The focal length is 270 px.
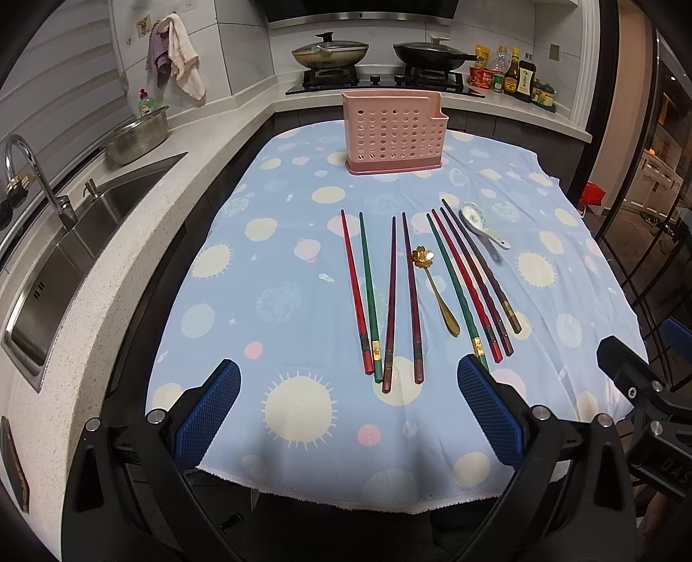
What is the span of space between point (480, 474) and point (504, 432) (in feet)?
0.527

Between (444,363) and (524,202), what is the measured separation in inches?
14.09

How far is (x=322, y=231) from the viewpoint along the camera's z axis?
35.5 centimetres

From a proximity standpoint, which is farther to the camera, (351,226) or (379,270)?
(351,226)

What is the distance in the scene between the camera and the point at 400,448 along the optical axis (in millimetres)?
185

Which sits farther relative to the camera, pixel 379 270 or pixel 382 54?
pixel 382 54

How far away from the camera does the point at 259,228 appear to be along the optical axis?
1.208 feet

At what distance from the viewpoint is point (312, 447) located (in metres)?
0.189

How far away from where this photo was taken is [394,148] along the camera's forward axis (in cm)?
42.1

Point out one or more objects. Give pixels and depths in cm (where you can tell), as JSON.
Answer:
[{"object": "gold flower spoon", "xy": [436, 290], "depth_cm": 28.4}, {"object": "sink", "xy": [81, 242]}, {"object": "white ceramic spoon", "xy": [482, 225], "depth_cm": 34.6}, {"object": "pink perforated utensil holder", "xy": [392, 132], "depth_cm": 39.4}]

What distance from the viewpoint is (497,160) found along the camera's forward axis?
0.498 meters

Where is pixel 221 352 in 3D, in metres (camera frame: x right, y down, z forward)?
(-0.131, 0.075, 0.250)

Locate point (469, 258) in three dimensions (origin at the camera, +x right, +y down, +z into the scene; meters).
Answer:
(0.155, -0.028, 0.308)

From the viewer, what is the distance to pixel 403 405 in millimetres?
209

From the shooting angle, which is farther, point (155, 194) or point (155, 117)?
point (155, 117)

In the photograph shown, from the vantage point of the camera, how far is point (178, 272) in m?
0.350

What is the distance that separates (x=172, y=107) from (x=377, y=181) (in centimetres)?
89.9

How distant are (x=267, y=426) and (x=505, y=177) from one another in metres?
0.575
